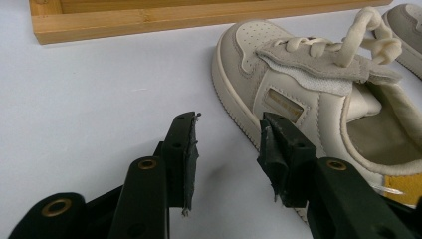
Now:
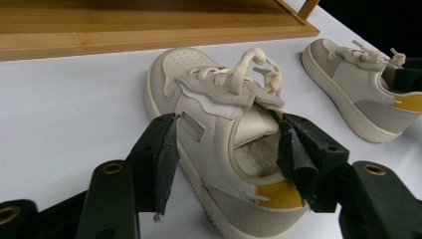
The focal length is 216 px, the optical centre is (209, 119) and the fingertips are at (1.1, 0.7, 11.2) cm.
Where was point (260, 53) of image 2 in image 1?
[376, 14]
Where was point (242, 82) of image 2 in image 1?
[355, 50]
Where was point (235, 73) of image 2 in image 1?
[348, 39]
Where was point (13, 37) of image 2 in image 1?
[82, 16]
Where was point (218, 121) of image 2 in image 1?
[323, 98]
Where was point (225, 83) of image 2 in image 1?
[324, 54]
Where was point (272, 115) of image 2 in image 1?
[372, 92]
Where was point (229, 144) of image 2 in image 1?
[341, 125]
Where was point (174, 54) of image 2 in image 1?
[246, 26]
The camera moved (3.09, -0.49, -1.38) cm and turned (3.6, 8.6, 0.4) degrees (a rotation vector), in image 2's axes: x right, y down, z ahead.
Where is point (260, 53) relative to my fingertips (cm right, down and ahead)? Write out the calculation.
Match in image 1: (376, 14)
Lens distortion: small
Corrected for the turn = (376, 14) rotated by (-3.6, -8.6, -0.4) degrees = (325, 38)
Shift in x = 325 - 260 = 65 px
Pixels from centre = 325 - 209 = 116 px
Depth = (focal length * move right - pixels from centre * move ahead) / shift = (216 * 3.09 - 116 * (-1.38)) / 65 = (667.44 - (-160.08)) / 65 = 827.52 / 65 = 12.7 cm
Right of the camera = (x - centre x) * depth / focal length = (260 - 209) * 12.7 / 216 = 3.0 cm
Down from the camera = (y - centre y) * depth / focal length = (53 - 119) * 12.7 / 216 = -3.9 cm
From the fingertips = (right, down, depth) - fingertips = (3.0, -3.9, 12.7) - (1.1, 0.7, 11.2) = (1.9, -4.6, 1.5) cm
Is that point where the fingertips would close? no
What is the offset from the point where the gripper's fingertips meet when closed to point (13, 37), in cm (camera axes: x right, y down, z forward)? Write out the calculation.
Match in image 1: (82, 16)
Lens distortion: small
Corrected for the turn = (82, 16) rotated by (-3.6, -8.6, -0.4) degrees = (38, 23)
Shift in x = 38 - 13 = 25 px
Pixels from centre = 38 - 209 = -171 px
Depth = (focal length * move right - pixels from centre * move ahead) / shift = (216 * 3.09 - (-171) * (-1.38)) / 25 = (667.44 - 235.98) / 25 = 431.46 / 25 = 17.3 cm
Right of the camera ≈ -15.9 cm
Down from the camera ≈ -6.6 cm
From the fingertips = (right, down, depth) - fingertips = (-15.9, -6.6, 17.3) - (1.1, 0.7, 11.2) = (-17.0, -7.3, 6.1) cm
Is that point where the fingertips would close? no
